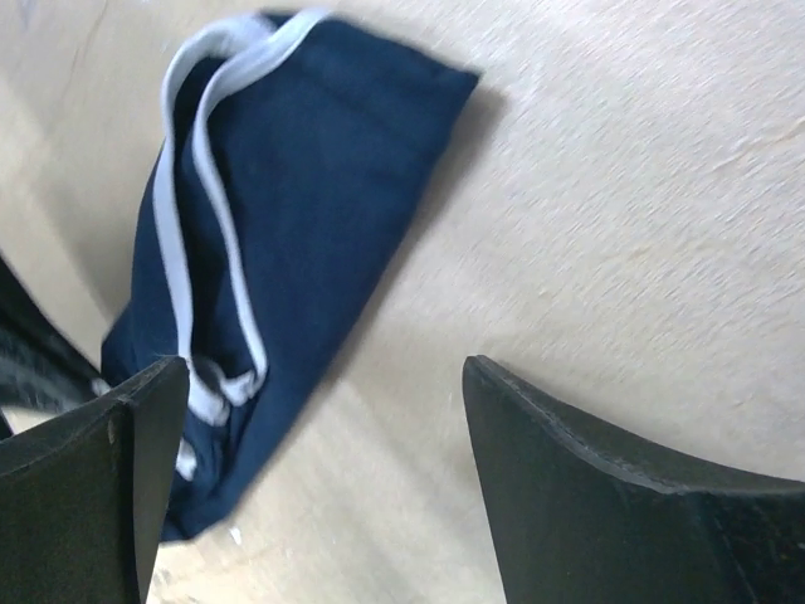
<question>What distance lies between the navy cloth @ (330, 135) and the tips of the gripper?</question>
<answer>About 0.066 m.</answer>
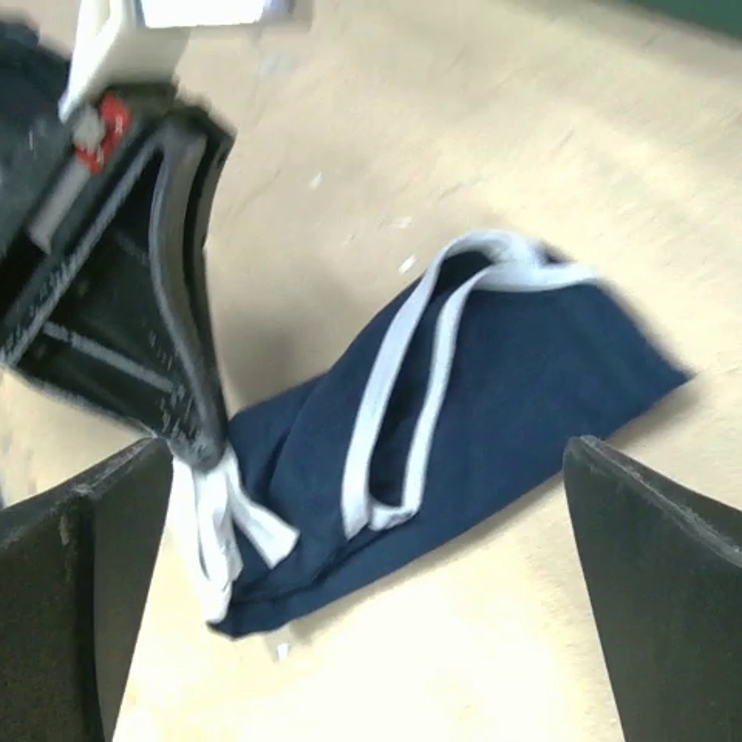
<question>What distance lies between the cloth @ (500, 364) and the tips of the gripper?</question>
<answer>About 0.116 m.</answer>
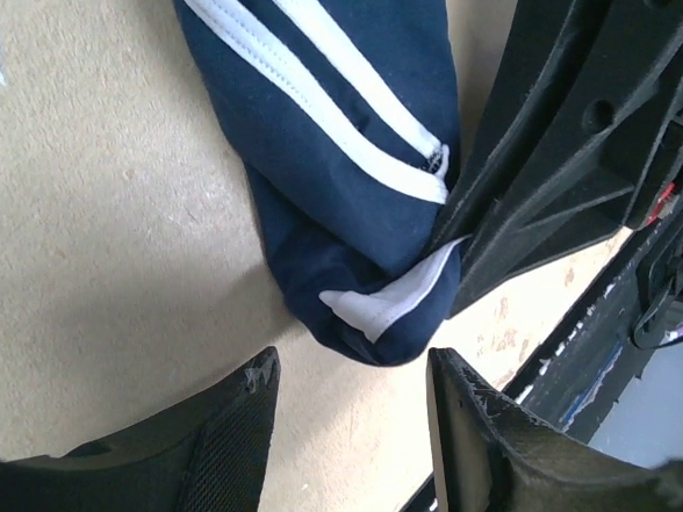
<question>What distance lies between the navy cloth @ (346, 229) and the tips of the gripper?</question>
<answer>About 0.039 m.</answer>
